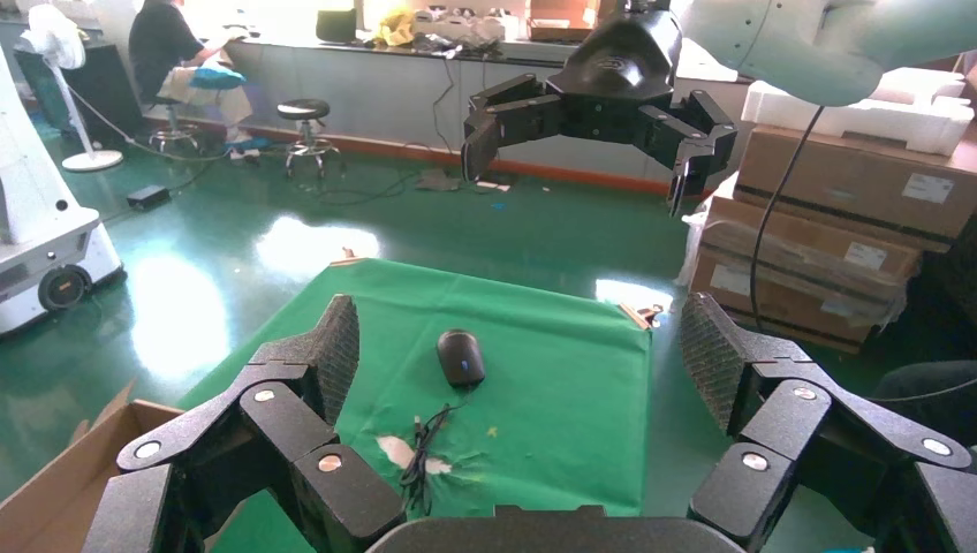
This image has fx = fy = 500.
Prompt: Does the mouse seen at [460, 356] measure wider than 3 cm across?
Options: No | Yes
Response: Yes

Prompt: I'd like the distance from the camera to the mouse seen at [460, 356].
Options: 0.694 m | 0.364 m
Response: 0.694 m

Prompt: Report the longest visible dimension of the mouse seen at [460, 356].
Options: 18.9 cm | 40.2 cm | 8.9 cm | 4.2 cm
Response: 8.9 cm

